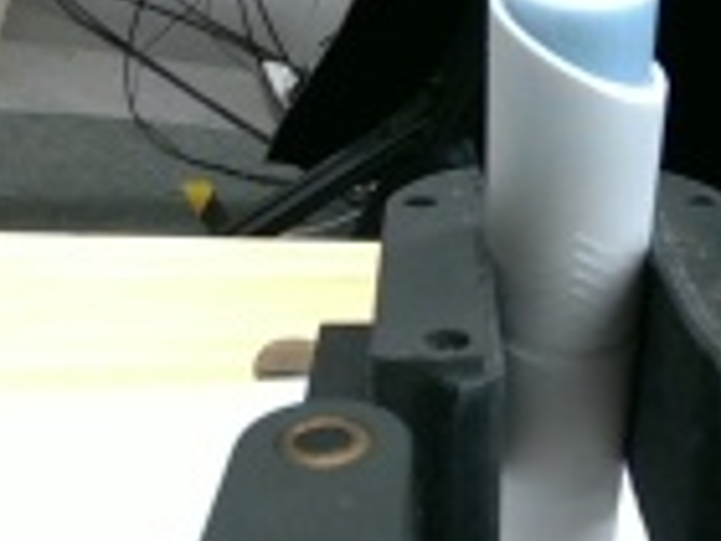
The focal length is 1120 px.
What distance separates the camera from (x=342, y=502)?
68 millimetres

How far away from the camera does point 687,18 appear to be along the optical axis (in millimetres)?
1202

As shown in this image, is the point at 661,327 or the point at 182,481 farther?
the point at 182,481

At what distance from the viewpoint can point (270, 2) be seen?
206.7 centimetres

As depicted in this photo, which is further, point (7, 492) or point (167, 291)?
point (167, 291)

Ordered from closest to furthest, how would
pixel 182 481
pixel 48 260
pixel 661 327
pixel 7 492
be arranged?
1. pixel 661 327
2. pixel 7 492
3. pixel 182 481
4. pixel 48 260

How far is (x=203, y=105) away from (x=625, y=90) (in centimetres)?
185.2

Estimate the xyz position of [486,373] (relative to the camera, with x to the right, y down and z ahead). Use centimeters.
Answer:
(0.9, 0.7, 7.9)

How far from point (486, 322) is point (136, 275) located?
35.2cm

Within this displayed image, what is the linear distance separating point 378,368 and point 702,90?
1.193 meters

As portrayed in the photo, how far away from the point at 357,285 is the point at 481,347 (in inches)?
15.40

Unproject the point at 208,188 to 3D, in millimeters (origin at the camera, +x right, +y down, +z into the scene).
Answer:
(-223, -126, 1702)

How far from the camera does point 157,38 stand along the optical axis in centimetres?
201.7

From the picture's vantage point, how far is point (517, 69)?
87mm

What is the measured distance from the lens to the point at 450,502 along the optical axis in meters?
0.081

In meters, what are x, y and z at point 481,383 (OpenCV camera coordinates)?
(0.009, 0.008, 0.079)

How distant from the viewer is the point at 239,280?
0.448 meters

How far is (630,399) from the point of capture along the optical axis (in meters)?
0.102

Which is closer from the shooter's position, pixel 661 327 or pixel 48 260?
pixel 661 327

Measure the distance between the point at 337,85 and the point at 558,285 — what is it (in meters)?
1.400

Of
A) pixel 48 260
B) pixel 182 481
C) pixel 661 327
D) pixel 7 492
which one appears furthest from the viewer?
pixel 48 260

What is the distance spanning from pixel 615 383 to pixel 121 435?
253 mm

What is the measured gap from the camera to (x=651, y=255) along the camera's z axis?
9.3 cm
